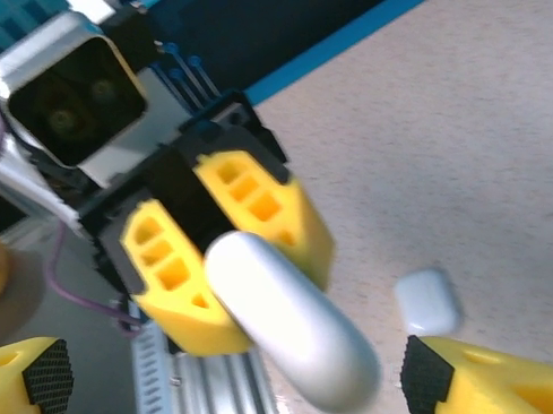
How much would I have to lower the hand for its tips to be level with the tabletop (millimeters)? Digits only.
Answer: 313
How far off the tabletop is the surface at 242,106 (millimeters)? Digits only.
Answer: 285
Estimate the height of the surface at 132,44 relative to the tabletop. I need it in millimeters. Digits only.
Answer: 339
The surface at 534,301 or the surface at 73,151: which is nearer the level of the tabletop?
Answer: surface at 534,301
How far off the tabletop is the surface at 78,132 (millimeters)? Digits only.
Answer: 331
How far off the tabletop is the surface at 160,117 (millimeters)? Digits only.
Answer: 303
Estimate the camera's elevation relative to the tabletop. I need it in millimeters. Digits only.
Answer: 394
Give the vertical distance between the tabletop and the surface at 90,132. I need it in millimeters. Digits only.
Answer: 328
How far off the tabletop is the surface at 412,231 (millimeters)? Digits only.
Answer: 0
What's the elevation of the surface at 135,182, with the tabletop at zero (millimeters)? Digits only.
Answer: 298
